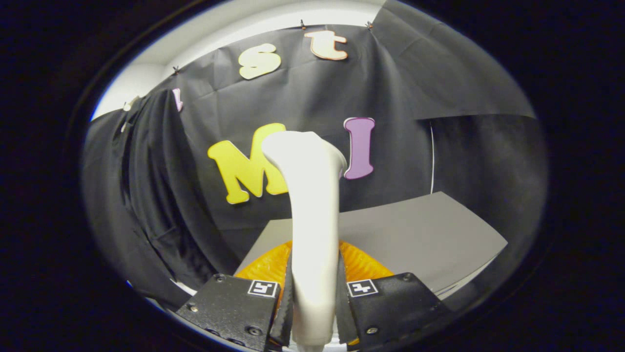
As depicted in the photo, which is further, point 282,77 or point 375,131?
point 375,131

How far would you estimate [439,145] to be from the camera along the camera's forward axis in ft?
1.730

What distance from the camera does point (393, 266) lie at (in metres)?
0.223

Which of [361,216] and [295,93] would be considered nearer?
[361,216]

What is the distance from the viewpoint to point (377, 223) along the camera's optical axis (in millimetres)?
375

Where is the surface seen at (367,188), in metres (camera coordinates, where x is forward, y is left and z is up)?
(0.777, -0.260, -0.057)

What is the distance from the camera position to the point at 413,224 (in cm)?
32.6

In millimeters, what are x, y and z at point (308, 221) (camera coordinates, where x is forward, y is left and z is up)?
(117, 7, -38)

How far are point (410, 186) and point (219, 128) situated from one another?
0.995 meters

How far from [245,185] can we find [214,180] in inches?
7.00

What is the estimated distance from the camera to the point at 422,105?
0.471m

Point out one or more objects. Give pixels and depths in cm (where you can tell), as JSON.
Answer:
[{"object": "black cloth wall", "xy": [302, 93], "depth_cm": 57.6}, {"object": "white steamer", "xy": [312, 220], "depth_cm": 11.7}, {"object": "thin white cord", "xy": [433, 156]}, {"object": "grey table", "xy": [415, 234], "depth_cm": 28.7}, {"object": "dark garment", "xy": [146, 195]}]

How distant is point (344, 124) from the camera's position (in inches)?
25.42

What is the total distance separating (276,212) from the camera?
726mm

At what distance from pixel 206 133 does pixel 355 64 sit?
0.814m

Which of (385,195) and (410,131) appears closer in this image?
(410,131)

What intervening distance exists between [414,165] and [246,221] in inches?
35.73

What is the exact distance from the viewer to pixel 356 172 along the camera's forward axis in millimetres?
741
